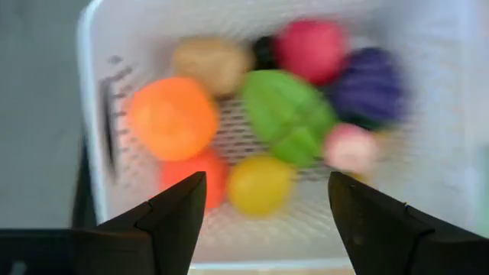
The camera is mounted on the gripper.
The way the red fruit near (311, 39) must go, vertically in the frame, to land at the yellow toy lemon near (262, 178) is down.
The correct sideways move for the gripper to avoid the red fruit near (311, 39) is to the left.
